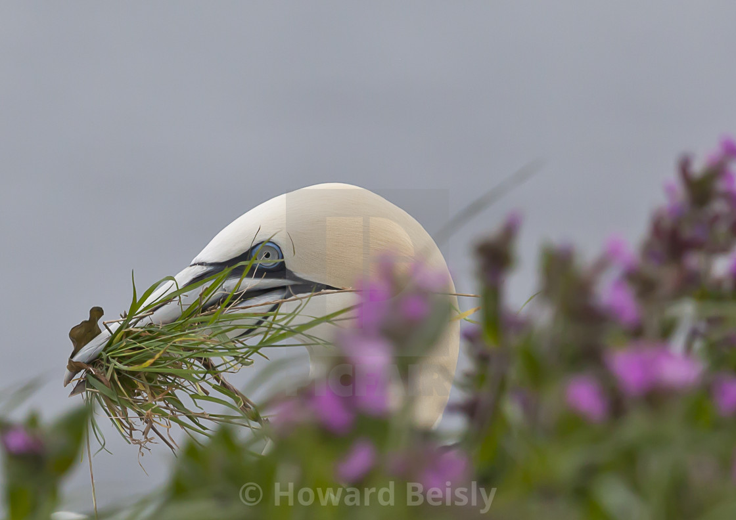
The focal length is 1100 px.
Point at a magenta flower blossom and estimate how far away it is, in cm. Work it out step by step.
Location: (653, 369)
Opposite edges: (608, 367), (702, 371)
Apparent size = √((702 − 608)² + (371 − 367)²) = 94 px
Real size ≈ 3.0 cm
Distance from the camera = focal length × real size / apparent size = 1100 × 3.0 / 94 = 35.1 cm
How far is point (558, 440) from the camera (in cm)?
39.8
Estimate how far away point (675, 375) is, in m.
0.34
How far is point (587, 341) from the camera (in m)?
0.38
